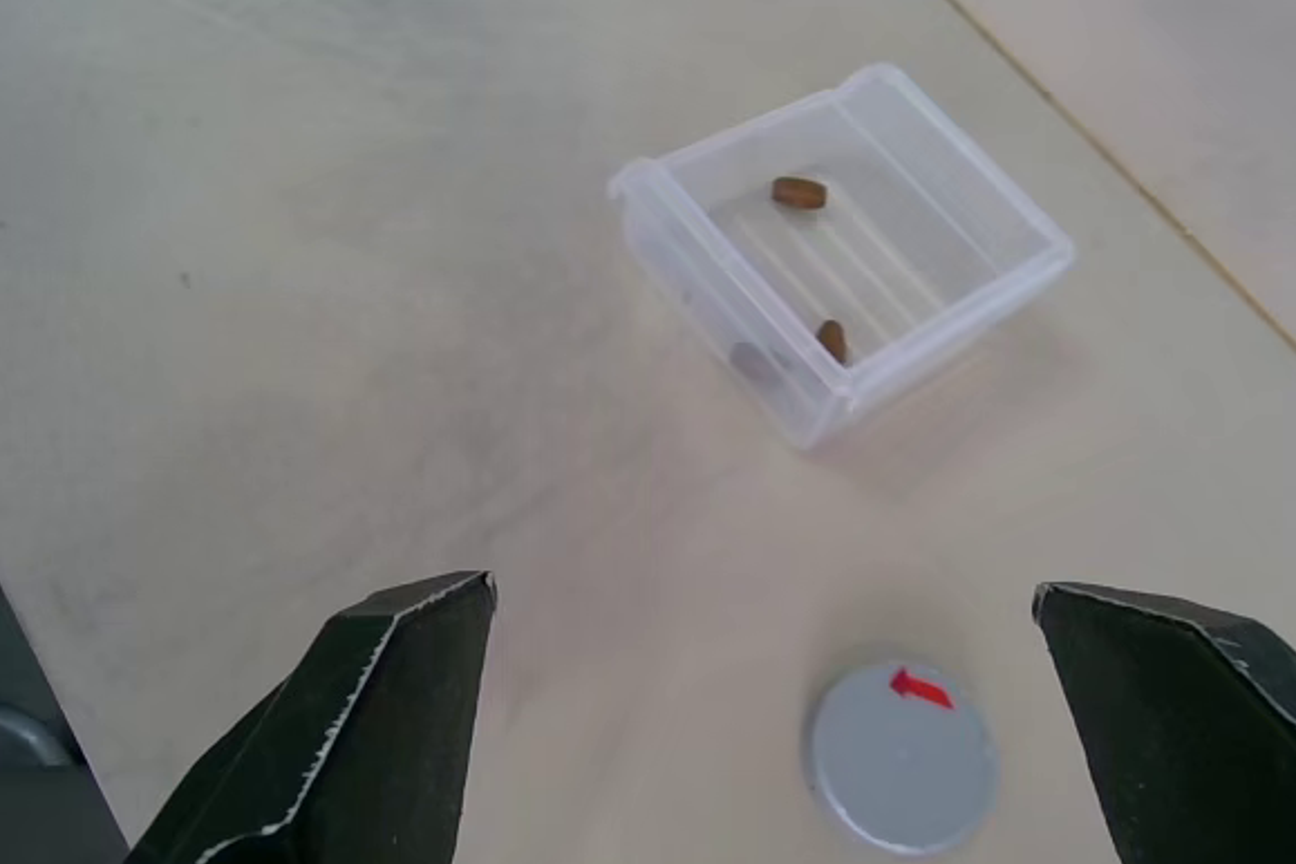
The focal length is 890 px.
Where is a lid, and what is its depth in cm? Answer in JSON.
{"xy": [900, 755], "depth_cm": 22.6}
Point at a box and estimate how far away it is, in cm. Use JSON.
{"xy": [856, 242], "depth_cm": 30.7}
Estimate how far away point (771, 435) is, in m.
0.27
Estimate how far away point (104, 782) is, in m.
0.19
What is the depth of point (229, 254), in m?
0.26
